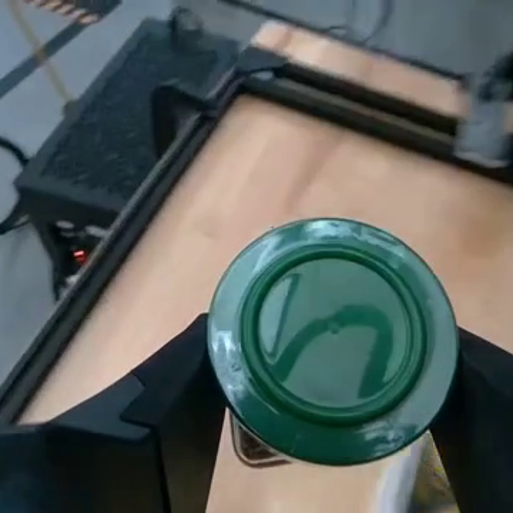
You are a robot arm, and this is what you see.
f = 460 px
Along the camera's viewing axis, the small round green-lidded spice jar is 8.0cm out.
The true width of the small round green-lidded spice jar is 4.4cm.
